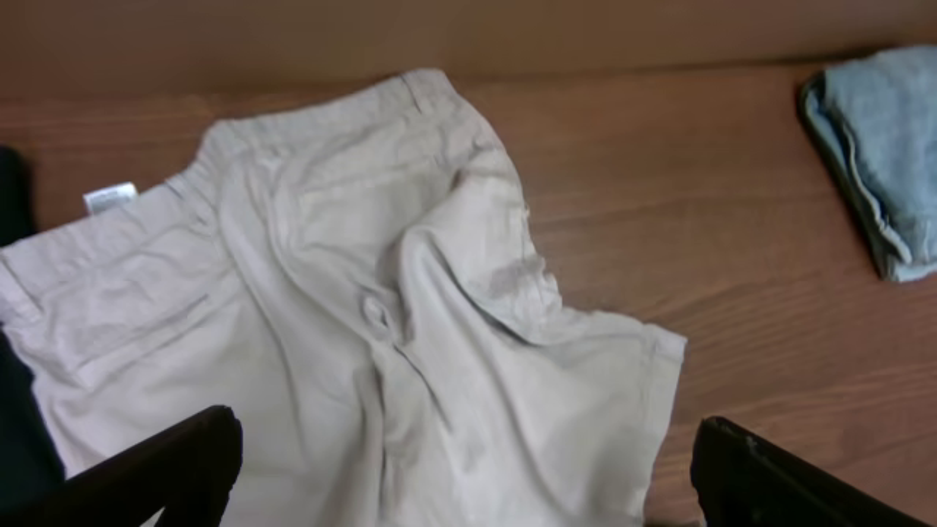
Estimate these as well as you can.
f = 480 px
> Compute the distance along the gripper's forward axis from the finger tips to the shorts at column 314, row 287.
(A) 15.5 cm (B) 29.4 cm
B
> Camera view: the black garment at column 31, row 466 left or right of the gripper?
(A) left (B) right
A
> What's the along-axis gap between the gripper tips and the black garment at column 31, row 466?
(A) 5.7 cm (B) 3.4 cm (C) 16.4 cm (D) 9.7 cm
C
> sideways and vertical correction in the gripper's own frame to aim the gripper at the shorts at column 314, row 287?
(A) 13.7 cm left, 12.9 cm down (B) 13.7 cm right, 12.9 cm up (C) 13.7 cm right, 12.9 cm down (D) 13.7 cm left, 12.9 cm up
A
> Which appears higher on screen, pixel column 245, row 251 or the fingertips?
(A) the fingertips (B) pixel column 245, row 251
B
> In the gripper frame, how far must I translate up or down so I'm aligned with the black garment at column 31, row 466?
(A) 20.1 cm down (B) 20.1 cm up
A
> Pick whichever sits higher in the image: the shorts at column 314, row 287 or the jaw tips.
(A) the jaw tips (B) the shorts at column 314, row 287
B
